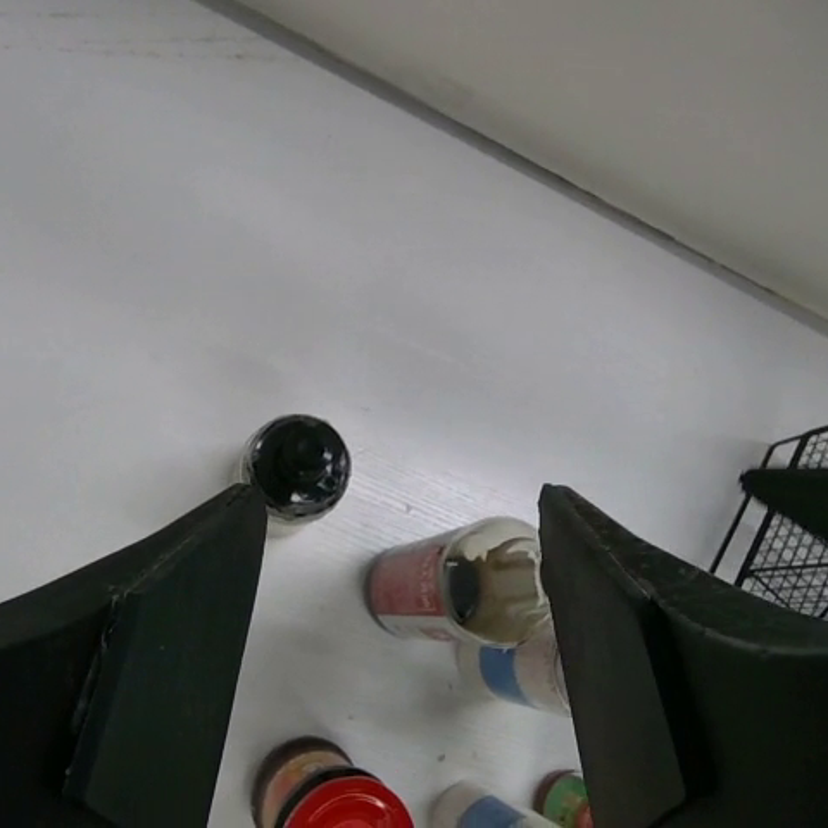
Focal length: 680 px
Where does the silver-lidded jar near (294, 457) sit laterally compared with the fingertips in centimeters? Answer in JSON. Use signs: + is right. Answer: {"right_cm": -6.4}
Is the target, the red-lidded dark jar near (309, 785), left or right of where the fingers are? Answer in JSON. Answer: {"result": "left"}
What distance along the pointing axis separates the jaws from the silver-lidded jar near (294, 457) in centimeters? Answer in JSON. Answer: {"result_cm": 13.0}
